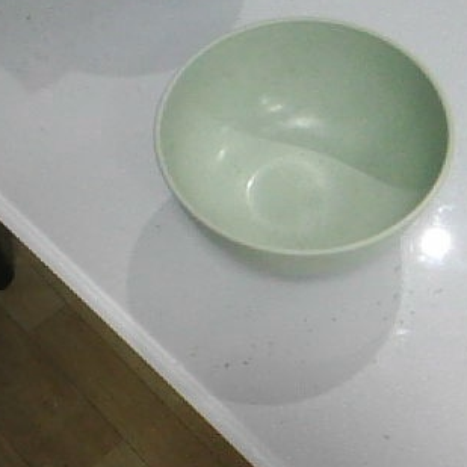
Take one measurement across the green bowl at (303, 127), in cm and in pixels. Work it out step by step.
Actual size ≈ 12.8 cm
Opposite edges: (156, 137), (448, 137)
Size in pixels = 448 - 156 = 292 px
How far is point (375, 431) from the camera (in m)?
0.333
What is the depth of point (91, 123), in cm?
40.9
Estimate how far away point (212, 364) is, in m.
0.347
